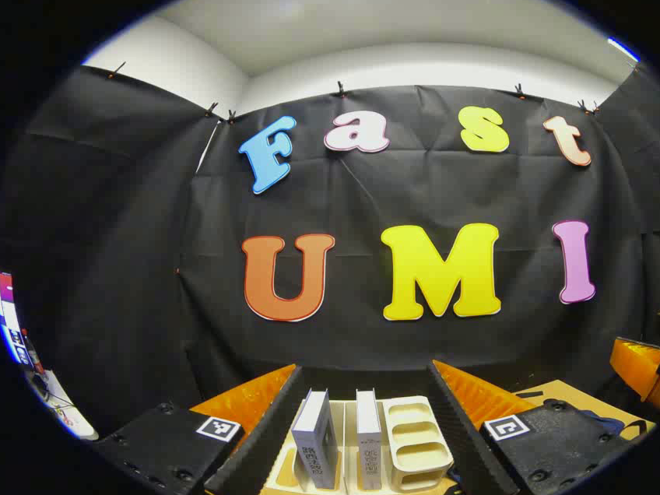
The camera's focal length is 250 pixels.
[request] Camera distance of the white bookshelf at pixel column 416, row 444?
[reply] about 0.249 m
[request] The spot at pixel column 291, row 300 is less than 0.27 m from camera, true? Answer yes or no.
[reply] no
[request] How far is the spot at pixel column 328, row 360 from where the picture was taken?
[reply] about 0.622 m
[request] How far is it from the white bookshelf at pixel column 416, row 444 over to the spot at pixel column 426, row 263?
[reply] about 0.478 m
